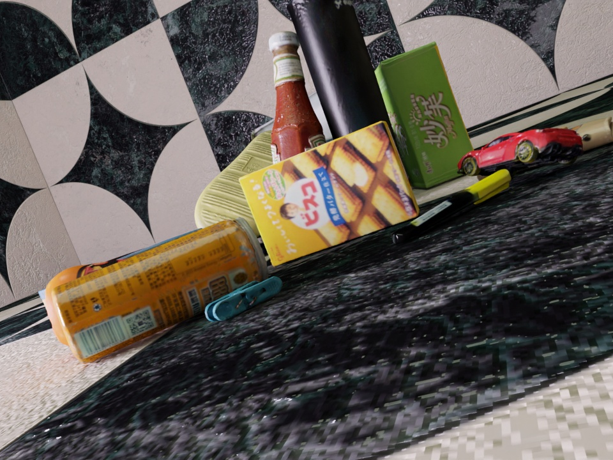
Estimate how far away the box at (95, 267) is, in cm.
61.0
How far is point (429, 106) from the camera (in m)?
0.73
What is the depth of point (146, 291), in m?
0.40
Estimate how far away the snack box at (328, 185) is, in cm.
52.1
